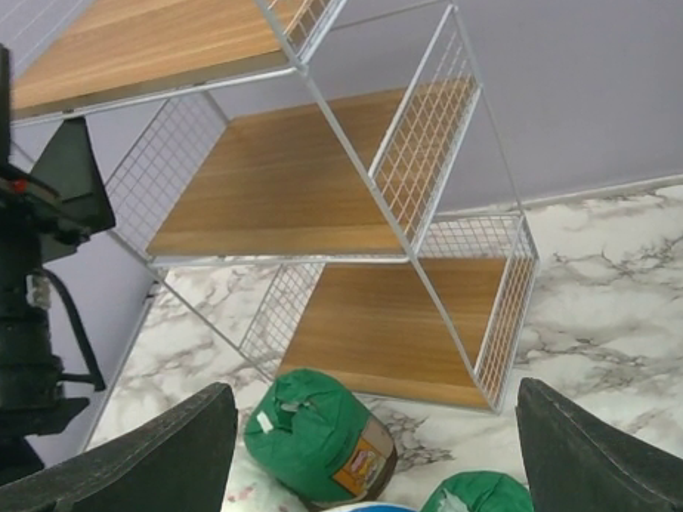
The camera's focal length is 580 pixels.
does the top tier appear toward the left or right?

left

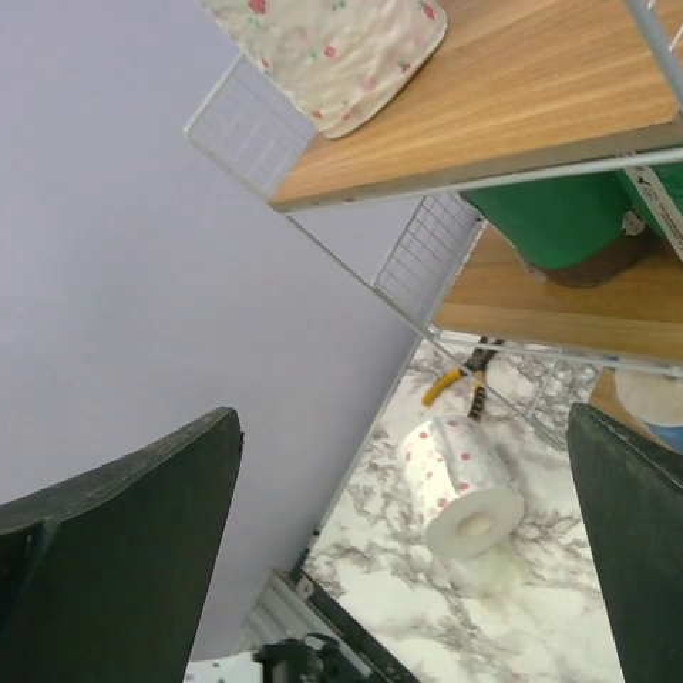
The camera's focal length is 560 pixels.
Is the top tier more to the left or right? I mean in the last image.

right

